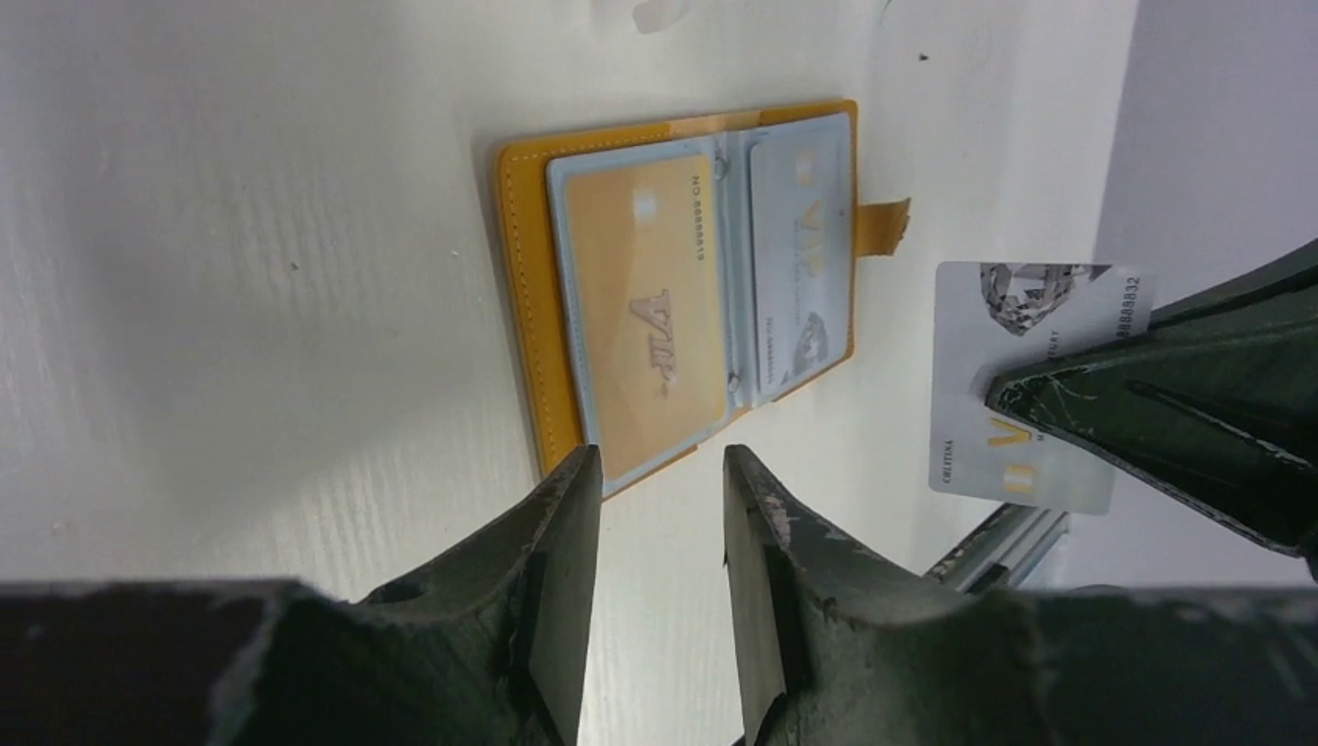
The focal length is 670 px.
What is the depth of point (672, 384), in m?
0.206
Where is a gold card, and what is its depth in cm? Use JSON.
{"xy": [642, 224], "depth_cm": 18.4}
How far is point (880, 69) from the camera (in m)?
0.268
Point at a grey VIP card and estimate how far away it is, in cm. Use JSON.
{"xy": [802, 154], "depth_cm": 22.7}
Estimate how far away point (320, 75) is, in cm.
13.0
